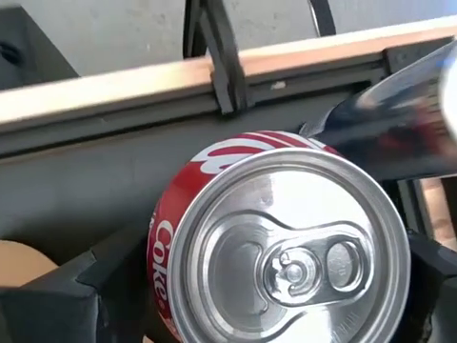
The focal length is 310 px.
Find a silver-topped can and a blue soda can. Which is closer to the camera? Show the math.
Silver-topped can: pixel (279, 251), depth: about 6.6 cm
Blue soda can: pixel (427, 125), depth: about 11.2 cm
Comparison: 6.6 < 11.2
Closer: silver-topped can
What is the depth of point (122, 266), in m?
0.072
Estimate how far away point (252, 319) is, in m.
0.066
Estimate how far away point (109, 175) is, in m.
0.212
